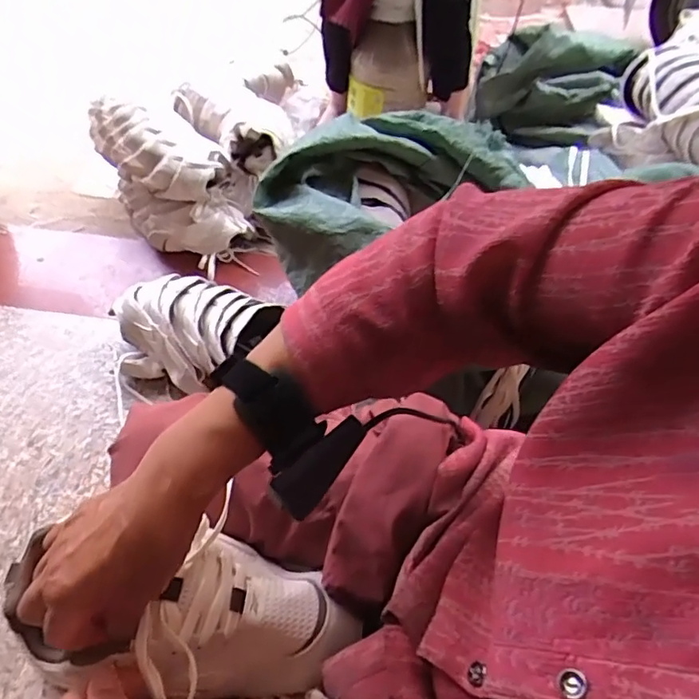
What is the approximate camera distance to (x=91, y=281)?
1110mm

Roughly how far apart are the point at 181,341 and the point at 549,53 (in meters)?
1.36

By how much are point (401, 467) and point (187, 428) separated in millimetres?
199

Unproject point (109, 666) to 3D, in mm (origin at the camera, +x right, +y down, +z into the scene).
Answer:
(-145, 192, 323)

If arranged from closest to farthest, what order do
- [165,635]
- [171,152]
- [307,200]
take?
[165,635]
[307,200]
[171,152]

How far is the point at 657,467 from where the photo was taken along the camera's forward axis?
0.780 ft

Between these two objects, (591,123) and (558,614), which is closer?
(558,614)

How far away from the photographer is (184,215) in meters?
1.08

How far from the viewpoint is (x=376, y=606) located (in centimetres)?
39.6

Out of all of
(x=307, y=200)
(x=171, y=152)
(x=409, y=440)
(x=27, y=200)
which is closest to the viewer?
(x=409, y=440)

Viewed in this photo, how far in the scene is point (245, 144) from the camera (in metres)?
1.06

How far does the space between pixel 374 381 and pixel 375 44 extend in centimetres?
128.4

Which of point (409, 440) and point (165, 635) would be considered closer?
point (165, 635)

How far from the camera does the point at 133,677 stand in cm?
33.5

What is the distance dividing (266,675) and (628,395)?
312 millimetres

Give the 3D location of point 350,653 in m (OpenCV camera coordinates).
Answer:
(0.001, 0.208, 0.363)

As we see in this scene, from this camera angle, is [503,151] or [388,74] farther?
[388,74]

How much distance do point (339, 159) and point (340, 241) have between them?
0.14 metres

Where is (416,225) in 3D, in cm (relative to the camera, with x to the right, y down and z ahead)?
(4.1, -7.6, 32.7)

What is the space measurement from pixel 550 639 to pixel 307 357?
0.598 feet

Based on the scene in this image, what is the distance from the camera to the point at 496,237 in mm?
288

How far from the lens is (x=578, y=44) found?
1530 millimetres

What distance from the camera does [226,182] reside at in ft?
3.42
